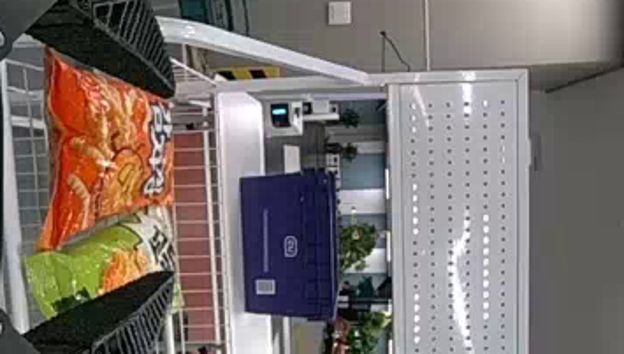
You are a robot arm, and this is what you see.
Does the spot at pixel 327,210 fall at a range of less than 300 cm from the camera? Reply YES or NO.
YES
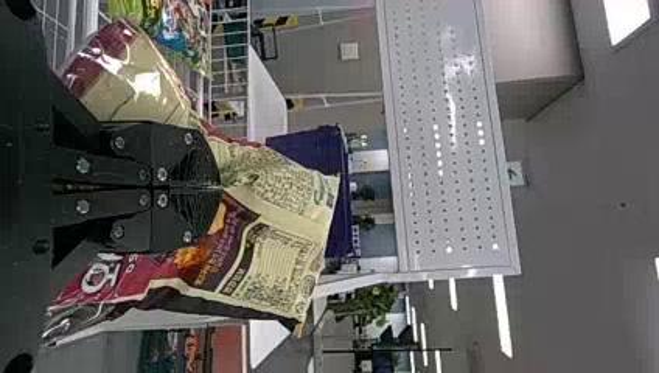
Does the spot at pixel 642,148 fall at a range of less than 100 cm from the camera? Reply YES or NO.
NO
